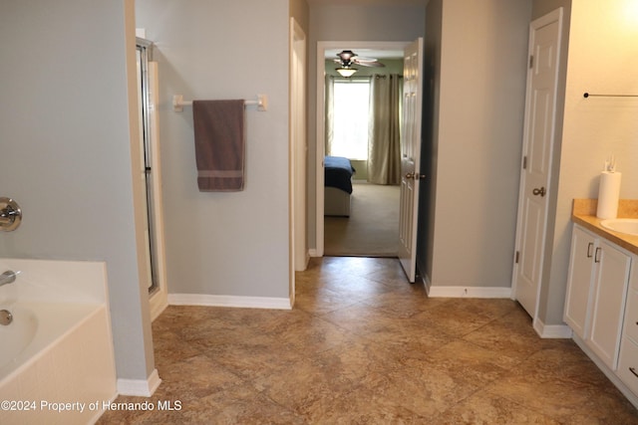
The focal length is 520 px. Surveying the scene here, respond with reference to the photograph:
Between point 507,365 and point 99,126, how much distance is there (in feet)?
8.20

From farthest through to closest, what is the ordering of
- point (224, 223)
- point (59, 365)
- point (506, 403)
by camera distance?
point (224, 223)
point (506, 403)
point (59, 365)

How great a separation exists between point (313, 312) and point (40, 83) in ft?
7.38

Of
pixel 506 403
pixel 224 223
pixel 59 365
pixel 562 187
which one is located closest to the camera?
pixel 59 365

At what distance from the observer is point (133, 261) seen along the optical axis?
2.51m

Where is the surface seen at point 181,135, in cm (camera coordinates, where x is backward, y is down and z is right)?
(-366, -54, -96)

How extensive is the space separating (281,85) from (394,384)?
2035 mm

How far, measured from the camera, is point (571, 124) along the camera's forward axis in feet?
10.1

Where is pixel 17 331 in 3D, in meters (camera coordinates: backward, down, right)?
(-2.41, 0.55, -1.39)

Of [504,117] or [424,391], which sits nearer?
[424,391]

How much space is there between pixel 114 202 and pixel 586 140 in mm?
2636

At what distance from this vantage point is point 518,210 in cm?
387

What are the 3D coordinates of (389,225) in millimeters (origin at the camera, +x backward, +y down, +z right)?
(-6707, 166, 900)

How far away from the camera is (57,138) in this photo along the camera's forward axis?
2.45 metres

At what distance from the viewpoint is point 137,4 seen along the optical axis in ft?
11.7

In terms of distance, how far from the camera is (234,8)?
3.50 m

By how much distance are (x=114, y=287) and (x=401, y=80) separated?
8577 mm

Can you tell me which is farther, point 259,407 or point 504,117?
point 504,117

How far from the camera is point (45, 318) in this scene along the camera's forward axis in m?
2.37

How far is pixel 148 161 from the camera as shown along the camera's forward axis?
3.62 meters

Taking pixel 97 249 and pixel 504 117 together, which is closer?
pixel 97 249

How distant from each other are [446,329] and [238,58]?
2287 millimetres

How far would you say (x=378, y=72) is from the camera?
10219mm
